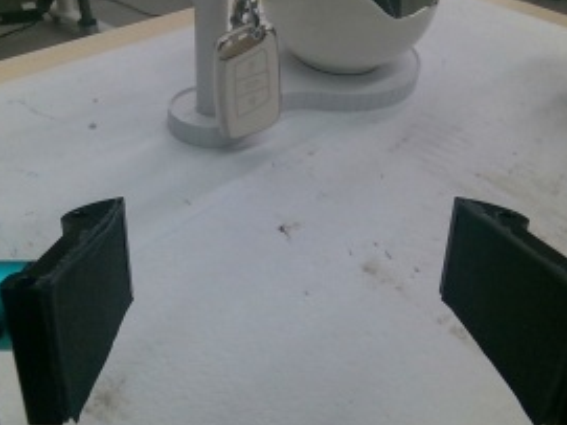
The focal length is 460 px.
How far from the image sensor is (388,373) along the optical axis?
202 mm

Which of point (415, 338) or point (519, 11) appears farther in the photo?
point (519, 11)

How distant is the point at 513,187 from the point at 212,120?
0.204 m

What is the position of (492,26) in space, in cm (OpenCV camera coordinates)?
(23.1, -20.7, 52.6)

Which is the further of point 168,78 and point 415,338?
point 168,78

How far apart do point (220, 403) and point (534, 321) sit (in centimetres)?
13.7

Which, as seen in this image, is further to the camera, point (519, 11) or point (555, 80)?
point (519, 11)

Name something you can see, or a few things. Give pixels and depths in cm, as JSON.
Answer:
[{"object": "white car key fob", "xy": [247, 84], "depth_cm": 27.7}]

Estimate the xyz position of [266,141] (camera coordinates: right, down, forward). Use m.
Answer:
(-0.012, -0.049, 0.316)

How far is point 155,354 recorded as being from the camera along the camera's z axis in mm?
193

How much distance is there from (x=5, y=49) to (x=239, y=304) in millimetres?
1883

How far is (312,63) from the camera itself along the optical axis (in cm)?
36.1

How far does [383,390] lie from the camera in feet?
0.643

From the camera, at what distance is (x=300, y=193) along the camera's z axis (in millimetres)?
281

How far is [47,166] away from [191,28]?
23.2cm

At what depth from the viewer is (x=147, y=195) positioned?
263 mm

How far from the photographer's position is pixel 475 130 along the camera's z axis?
0.359 meters

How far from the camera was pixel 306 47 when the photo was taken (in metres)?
0.344
